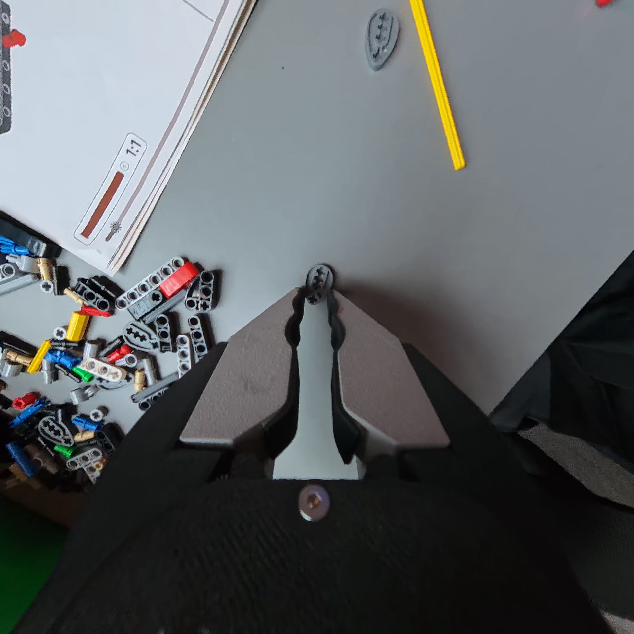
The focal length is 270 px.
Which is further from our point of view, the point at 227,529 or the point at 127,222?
the point at 127,222

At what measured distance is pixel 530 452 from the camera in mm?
377

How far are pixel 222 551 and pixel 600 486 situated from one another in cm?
147.6

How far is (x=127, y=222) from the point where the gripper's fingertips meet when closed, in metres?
0.109

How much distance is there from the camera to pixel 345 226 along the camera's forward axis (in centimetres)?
14.9

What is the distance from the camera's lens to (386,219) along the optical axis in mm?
148

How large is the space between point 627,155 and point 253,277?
21.4 centimetres

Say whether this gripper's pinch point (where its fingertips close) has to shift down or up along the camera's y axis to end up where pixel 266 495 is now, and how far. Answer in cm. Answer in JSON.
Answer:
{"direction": "down", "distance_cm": 4.9}

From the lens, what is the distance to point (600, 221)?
0.149m

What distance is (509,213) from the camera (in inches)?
5.84

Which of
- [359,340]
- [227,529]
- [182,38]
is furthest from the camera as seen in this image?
[182,38]

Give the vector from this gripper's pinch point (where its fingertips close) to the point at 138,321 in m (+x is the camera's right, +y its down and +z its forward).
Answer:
(-0.102, 0.018, 0.000)

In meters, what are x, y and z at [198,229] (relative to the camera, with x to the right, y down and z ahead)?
(-0.066, -0.049, 0.148)

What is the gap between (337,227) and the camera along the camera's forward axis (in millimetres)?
149

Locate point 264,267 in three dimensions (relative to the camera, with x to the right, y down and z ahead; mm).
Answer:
(-30, -28, 153)

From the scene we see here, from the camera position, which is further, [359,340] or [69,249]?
[69,249]

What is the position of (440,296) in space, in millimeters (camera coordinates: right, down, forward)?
(73, -12, 156)

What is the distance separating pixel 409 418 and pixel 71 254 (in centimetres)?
19.0

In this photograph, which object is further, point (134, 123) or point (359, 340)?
point (134, 123)

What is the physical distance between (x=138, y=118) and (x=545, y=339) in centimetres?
25.9

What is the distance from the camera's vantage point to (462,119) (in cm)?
14.0

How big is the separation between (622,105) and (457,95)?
86mm

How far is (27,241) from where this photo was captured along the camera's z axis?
5.55 inches

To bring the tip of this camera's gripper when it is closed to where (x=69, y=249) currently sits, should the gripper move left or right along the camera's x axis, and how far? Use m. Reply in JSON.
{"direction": "left", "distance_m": 0.135}

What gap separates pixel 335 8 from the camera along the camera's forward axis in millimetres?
130

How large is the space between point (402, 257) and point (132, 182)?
15.2 cm

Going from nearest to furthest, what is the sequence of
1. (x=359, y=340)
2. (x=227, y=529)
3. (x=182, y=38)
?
1. (x=227, y=529)
2. (x=359, y=340)
3. (x=182, y=38)
